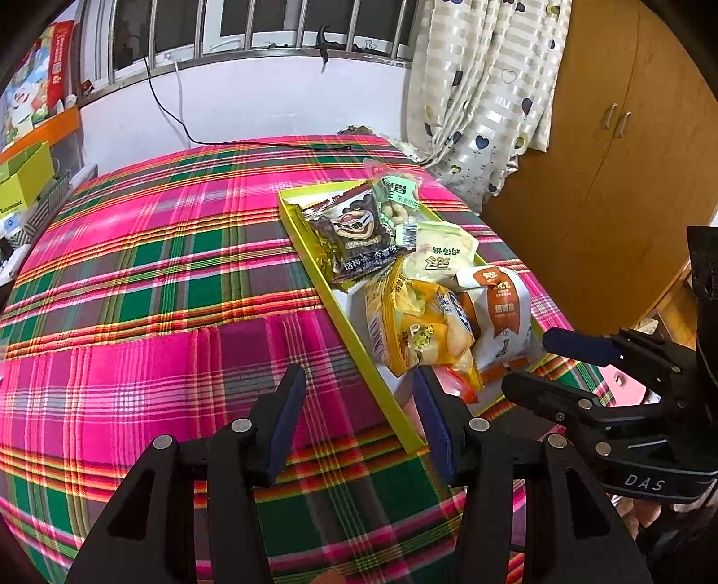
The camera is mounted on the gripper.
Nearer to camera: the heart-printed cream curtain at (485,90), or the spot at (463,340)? the spot at (463,340)
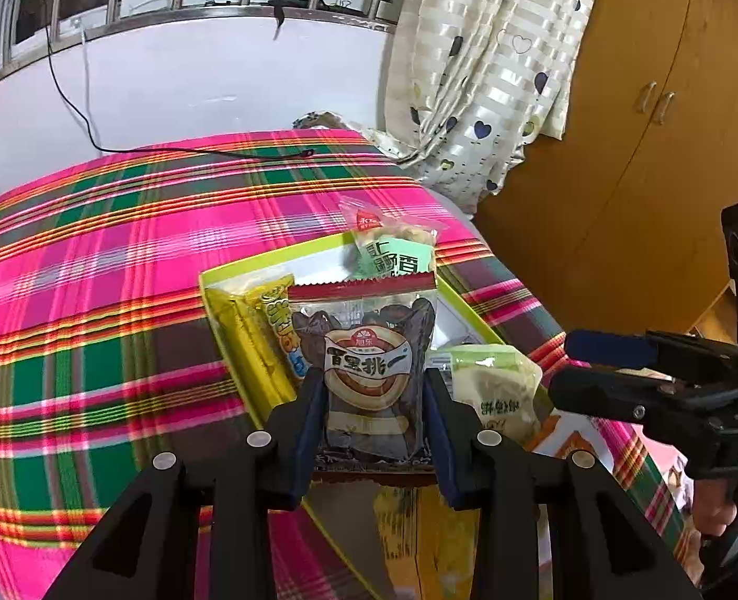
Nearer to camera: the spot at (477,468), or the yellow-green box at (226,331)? the spot at (477,468)
